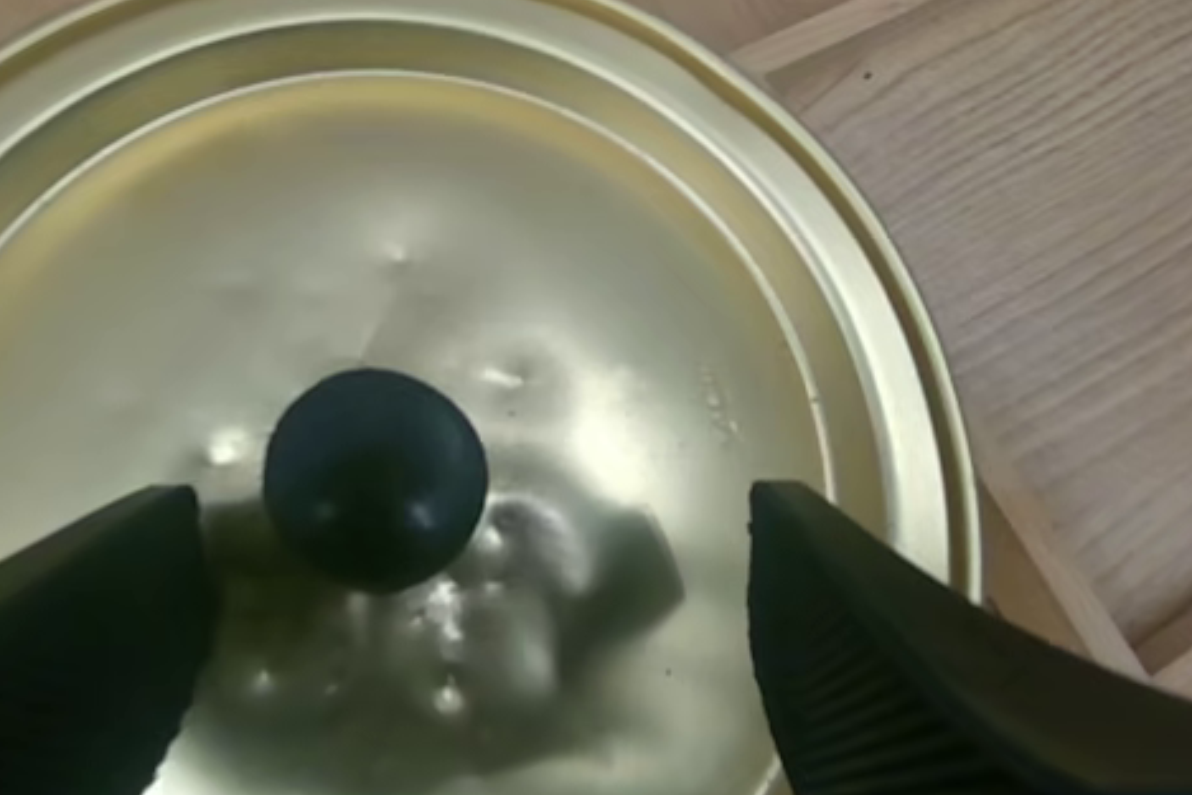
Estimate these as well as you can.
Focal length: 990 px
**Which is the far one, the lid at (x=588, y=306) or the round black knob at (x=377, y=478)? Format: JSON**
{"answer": "lid"}

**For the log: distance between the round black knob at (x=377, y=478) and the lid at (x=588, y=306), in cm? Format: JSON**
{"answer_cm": 5}

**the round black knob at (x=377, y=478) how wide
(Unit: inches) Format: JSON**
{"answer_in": 1}

